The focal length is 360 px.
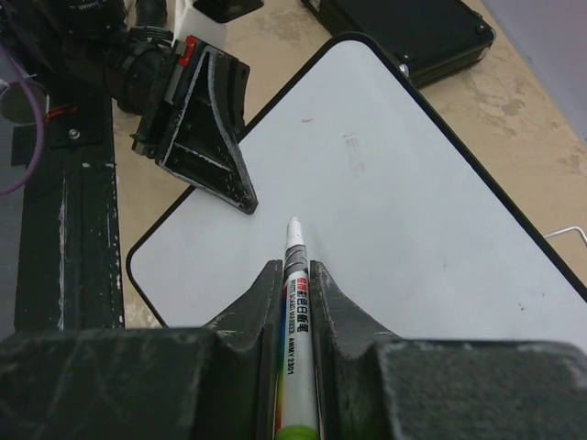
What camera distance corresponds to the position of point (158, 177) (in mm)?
487

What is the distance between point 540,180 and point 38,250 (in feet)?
2.25

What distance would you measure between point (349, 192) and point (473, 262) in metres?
0.10

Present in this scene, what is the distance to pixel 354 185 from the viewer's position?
255 mm

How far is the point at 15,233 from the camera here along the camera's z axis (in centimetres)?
43.2

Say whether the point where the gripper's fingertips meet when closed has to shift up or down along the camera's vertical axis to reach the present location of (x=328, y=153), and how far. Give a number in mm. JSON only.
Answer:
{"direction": "up", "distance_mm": 69}

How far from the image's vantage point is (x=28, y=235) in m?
0.43

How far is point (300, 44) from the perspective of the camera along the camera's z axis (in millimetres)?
617

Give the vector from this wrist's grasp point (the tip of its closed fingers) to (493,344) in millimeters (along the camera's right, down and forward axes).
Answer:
(19, -7, -116)

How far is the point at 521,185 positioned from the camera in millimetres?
525

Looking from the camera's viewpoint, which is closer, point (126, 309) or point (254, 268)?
point (254, 268)

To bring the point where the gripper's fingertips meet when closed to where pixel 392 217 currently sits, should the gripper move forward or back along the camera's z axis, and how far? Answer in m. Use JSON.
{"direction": "forward", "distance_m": 0.099}

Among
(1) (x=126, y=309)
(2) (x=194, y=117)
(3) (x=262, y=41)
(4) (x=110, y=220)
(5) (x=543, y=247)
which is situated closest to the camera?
(5) (x=543, y=247)

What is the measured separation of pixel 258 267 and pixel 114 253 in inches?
9.56

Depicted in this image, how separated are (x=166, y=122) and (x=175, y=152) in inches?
0.91

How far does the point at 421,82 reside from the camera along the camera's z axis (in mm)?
569

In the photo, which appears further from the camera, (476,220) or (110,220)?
(110,220)

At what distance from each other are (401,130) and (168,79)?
0.17 m

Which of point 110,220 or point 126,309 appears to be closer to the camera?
point 126,309

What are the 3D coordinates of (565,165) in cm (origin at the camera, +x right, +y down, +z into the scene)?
(40.6, -9.2, 54.7)

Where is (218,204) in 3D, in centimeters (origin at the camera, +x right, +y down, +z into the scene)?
(-6.8, -1.7, 29.9)

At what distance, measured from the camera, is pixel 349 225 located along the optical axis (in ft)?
0.85

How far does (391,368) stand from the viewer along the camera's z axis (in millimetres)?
34

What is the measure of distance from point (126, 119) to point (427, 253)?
18.71 inches

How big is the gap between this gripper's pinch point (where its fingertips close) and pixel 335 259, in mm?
120

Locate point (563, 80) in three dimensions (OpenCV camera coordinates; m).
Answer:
(0.447, -0.247, 0.606)

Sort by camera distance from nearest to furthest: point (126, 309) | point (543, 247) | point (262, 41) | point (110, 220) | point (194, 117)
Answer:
point (543, 247)
point (194, 117)
point (126, 309)
point (110, 220)
point (262, 41)
